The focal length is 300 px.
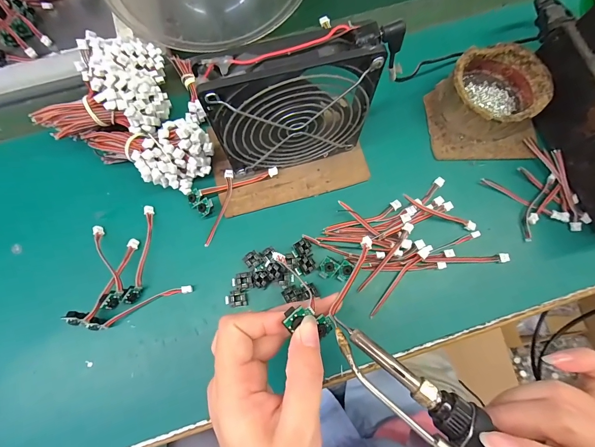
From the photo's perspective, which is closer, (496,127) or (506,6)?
(496,127)

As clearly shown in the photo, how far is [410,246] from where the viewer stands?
270 mm

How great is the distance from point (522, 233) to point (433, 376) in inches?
9.59

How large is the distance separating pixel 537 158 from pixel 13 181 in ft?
1.644

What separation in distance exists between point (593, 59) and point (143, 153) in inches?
14.83

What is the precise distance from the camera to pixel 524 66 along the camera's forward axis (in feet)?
0.949

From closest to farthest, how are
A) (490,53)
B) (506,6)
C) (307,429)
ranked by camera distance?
(307,429) → (490,53) → (506,6)

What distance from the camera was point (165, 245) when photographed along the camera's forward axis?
27.7 cm

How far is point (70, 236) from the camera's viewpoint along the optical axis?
281 millimetres

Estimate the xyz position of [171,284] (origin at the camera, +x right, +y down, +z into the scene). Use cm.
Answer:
(-11.2, 5.5, 27.0)

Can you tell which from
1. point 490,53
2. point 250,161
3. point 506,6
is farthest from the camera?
point 506,6

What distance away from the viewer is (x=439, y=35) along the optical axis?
1.129ft

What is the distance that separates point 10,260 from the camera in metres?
0.273

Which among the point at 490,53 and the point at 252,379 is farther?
the point at 490,53

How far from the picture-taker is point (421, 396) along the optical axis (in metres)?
0.156

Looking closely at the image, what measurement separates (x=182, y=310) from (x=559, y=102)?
385 mm

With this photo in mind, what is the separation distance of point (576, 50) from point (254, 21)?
29.1cm

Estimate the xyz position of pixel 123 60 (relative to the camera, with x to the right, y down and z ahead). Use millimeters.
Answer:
(-159, -149, 276)

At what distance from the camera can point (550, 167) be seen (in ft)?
0.944

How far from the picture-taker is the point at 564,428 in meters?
0.144

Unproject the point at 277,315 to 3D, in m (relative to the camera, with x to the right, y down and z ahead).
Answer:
(-0.011, 0.052, 0.172)

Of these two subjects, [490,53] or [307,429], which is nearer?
[307,429]

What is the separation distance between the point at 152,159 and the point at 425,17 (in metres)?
0.335
